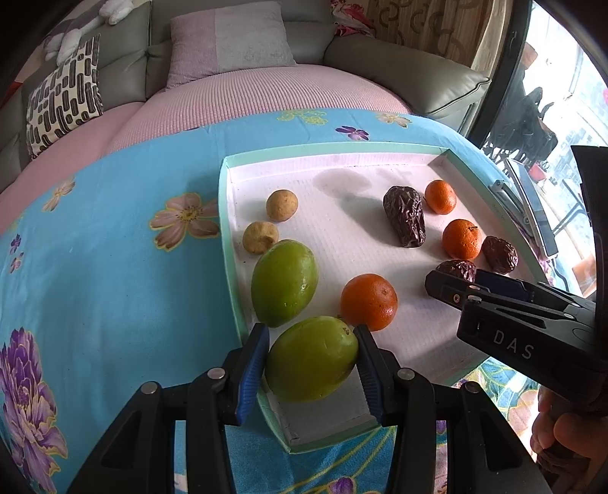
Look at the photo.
Camera-to-pixel (376, 298) range? Measure in inches. Answer in a sentence. It's roughly 5 inches from the lens.
How far does the camera sit from pixel (180, 198)? Measure in inches. Tell me briefly. 8 inches, roughly.
What distance separates pixel (332, 432) from the camera? Measure in inches. Answer in a sentence. It's roughly 4 inches from the lens.
What's the depth of pixel (380, 104) in this frame? Measure in inches. Answer in a sentence. It's 16 inches away.
Estimate how far pixel (297, 287) lies from pixel (376, 298) in the physical scene. Measure in inches. Tell me briefly. About 2 inches apart.
Estimate the camera's range to pixel (153, 118). Measure in inches. Tell me briefly. About 13 inches.
camera to pixel (297, 287) distance pls
Measure in inches. Tell me briefly. About 5 inches.
